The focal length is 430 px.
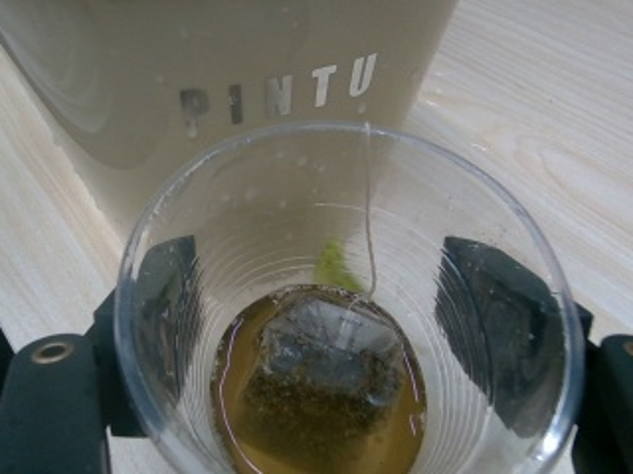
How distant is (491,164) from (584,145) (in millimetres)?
59

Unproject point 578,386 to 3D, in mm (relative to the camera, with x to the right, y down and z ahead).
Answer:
(40, 23, 70)

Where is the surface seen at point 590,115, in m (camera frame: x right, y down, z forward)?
(0.159, -0.071, 0.263)

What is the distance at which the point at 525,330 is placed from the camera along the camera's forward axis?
8.7 centimetres

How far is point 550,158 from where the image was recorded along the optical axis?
0.781ft

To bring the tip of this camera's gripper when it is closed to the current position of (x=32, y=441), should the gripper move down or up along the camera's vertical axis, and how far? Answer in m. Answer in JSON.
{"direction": "down", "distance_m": 0.018}

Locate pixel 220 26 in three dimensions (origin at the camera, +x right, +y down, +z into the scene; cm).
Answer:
(-1.9, -4.1, 8.3)

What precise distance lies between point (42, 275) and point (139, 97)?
11.8 centimetres

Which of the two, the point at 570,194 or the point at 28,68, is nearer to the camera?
the point at 28,68

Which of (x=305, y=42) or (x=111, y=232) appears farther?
(x=111, y=232)

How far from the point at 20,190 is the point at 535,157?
0.863 feet

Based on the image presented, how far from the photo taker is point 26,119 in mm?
224

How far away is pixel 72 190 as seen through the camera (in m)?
0.198

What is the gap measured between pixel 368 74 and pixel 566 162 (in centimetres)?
17.0

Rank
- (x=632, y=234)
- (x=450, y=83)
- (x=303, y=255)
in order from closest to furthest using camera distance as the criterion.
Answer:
(x=303, y=255)
(x=632, y=234)
(x=450, y=83)

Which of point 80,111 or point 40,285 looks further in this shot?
point 40,285

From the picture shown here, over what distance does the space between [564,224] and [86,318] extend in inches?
8.57

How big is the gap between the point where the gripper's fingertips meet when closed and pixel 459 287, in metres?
0.038

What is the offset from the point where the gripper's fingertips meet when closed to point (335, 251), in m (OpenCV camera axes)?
(0.007, -0.001, 0.046)

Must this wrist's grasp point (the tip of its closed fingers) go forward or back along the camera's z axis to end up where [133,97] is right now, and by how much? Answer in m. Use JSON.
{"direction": "back", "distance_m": 0.019}

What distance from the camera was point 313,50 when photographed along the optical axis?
0.098m

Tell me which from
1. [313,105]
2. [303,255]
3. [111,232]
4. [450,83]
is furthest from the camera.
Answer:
[450,83]

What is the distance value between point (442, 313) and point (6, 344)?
15.8cm

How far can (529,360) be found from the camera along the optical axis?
0.084 metres

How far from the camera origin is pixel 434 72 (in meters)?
0.277

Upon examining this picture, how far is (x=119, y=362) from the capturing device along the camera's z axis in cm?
6.7

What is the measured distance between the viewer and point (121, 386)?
0.221 feet
